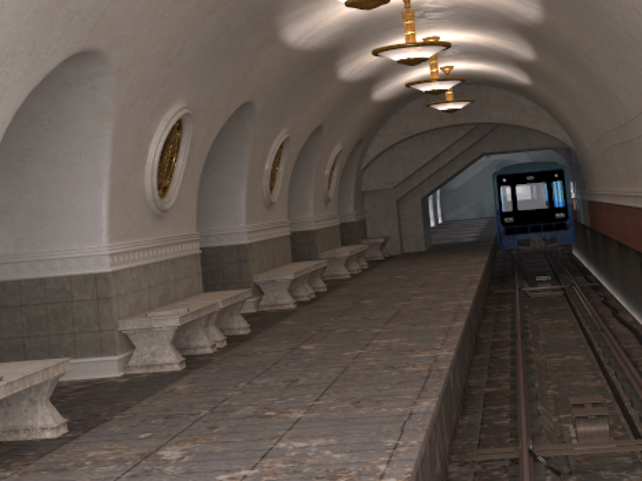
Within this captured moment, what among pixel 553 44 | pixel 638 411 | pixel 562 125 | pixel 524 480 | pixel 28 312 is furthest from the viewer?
pixel 562 125

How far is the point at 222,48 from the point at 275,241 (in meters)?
6.66

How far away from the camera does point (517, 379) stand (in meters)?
15.1

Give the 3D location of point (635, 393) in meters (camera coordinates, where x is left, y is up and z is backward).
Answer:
(-3.55, -1.72, -13.90)

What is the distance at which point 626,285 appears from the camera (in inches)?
888

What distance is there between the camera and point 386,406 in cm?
849

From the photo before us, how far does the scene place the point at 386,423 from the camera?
7823 mm

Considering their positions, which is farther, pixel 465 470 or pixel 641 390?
pixel 641 390

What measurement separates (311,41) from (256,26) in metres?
2.69

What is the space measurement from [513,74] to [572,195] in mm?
12905

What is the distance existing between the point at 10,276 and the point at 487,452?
473cm

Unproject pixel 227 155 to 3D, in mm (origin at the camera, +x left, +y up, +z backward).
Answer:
(1319, 1198, -17205)

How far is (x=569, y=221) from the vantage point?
113 feet

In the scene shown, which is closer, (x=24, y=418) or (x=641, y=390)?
(x=24, y=418)

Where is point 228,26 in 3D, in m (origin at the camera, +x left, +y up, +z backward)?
(0.97, 2.25, -12.71)

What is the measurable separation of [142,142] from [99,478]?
5.73 meters

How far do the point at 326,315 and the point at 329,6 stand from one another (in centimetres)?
398

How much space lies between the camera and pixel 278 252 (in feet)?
64.3

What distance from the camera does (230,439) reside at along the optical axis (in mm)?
7816

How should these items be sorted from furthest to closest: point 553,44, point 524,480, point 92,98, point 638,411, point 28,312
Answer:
point 553,44 > point 638,411 > point 28,312 > point 92,98 > point 524,480

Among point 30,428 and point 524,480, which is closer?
point 30,428

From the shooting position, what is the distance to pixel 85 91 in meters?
10.9

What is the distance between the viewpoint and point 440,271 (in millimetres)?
22791
